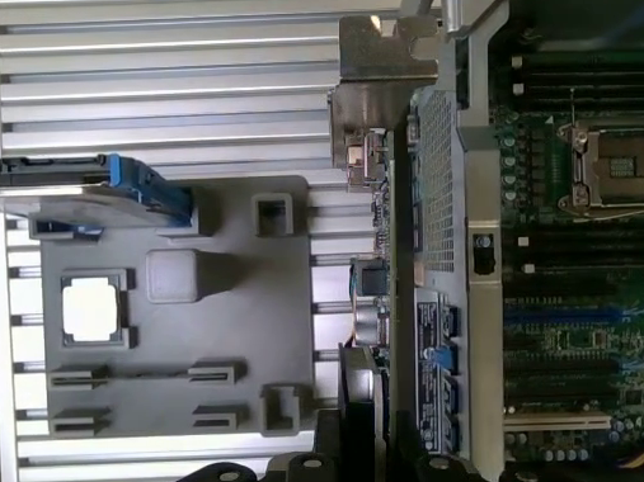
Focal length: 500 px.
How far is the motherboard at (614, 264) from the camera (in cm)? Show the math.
Actual size ≈ 31.7 cm
Endpoints: (614, 53), (614, 462)
Size in the image = 462 - 53 = 409 px
Distance = focal length · actual size / size in the image = 500 · 31.7 / 409 = 38.8 cm
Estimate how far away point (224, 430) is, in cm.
38.6
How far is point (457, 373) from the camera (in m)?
0.265
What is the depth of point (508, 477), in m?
0.105
